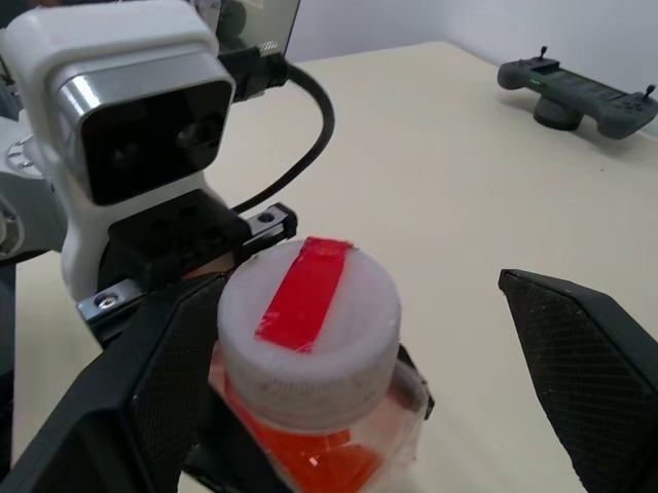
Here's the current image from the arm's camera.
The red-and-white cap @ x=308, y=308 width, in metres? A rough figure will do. Around 0.04 metres.
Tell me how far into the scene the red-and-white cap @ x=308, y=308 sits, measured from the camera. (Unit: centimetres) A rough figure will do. Around 9 centimetres.
